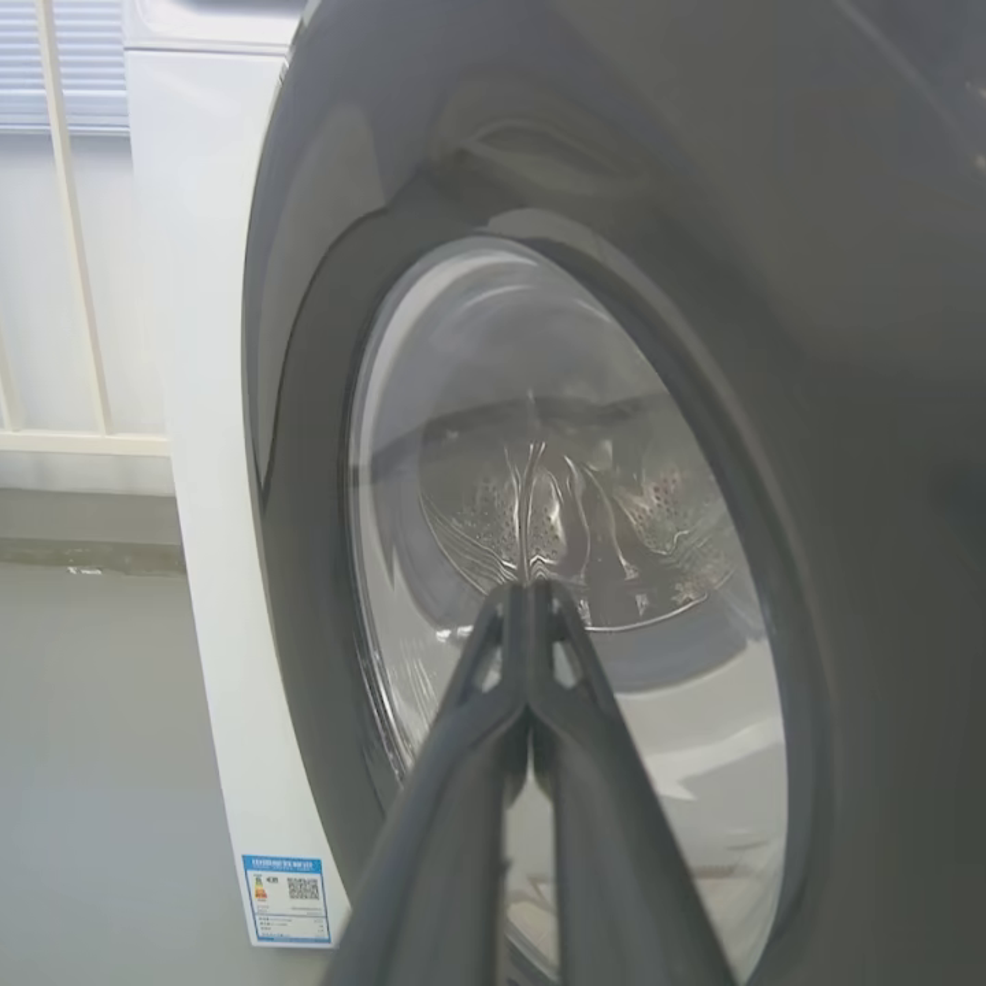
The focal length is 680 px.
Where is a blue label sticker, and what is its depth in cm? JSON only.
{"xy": [282, 878], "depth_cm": 53.3}
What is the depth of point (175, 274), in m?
0.381
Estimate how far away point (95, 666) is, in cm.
95.6
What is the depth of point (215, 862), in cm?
66.7
